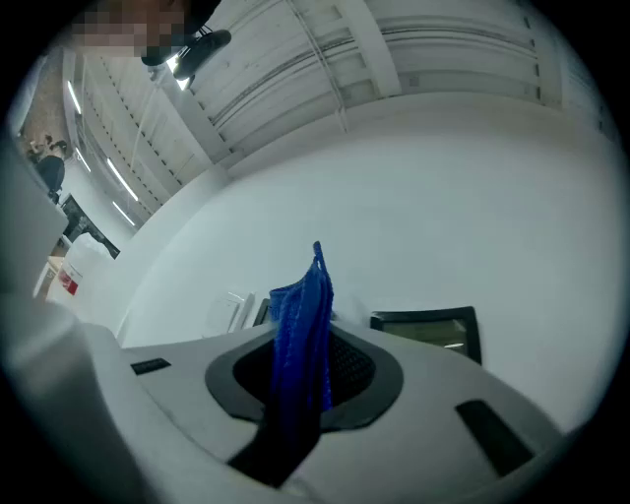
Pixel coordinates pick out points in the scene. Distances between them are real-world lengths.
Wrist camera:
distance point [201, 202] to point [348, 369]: 156.9 centimetres
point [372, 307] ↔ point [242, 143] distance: 198.4 centimetres
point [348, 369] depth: 7.4 centimetres
